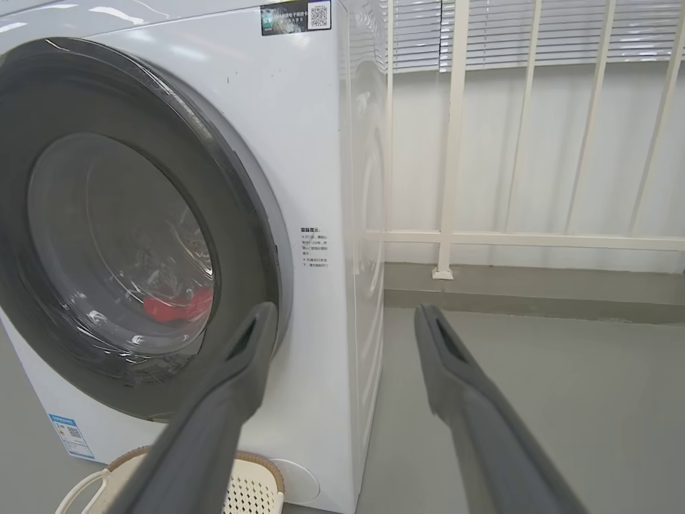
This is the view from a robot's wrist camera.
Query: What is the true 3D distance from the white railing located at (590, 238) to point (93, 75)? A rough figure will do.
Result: 140 centimeters.
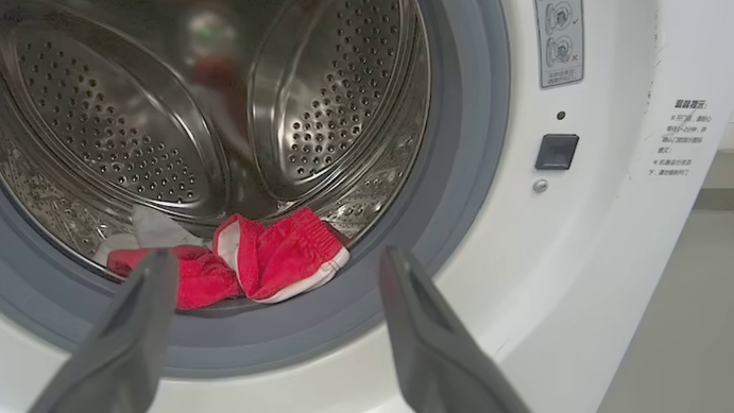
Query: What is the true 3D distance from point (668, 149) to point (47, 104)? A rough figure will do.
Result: 62 centimeters.
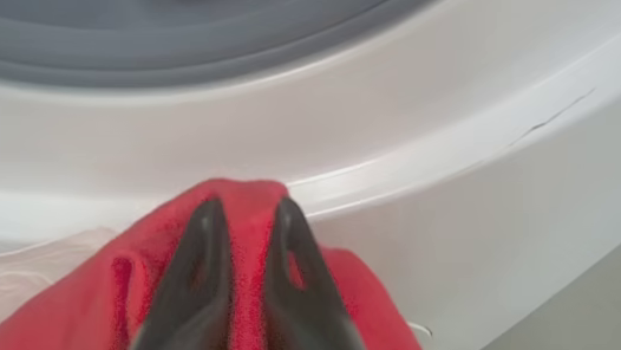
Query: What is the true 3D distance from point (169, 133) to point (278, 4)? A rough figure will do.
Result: 8 centimeters.
